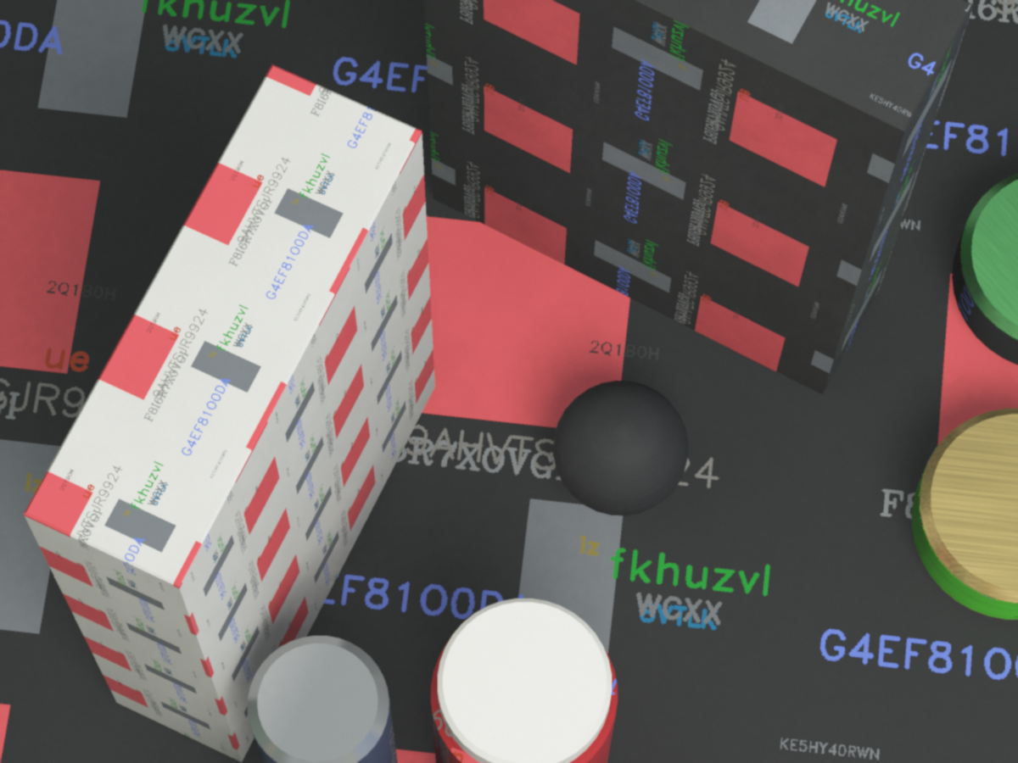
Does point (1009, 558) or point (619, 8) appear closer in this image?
point (619, 8)

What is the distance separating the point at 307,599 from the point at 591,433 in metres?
0.135

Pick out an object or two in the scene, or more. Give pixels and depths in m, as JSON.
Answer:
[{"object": "ball", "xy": [620, 448], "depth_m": 1.275}]

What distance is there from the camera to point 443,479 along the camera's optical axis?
4.359ft

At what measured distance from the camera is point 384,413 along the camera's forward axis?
1253 millimetres

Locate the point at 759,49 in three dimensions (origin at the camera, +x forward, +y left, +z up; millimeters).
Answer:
(1084, -87, 116)

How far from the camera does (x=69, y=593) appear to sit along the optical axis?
3.690ft

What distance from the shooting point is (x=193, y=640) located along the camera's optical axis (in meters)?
1.099

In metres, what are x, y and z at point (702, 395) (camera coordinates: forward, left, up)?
(1.342, -0.084, -0.006)

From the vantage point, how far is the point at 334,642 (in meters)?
1.169

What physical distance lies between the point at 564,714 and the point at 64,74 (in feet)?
1.369

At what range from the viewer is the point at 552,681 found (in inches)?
45.34

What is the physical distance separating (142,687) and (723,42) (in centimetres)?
35.8

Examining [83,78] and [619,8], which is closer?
[619,8]

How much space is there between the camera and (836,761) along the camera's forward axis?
1290 millimetres

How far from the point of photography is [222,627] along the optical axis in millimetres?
1127

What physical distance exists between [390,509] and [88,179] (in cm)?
20.3
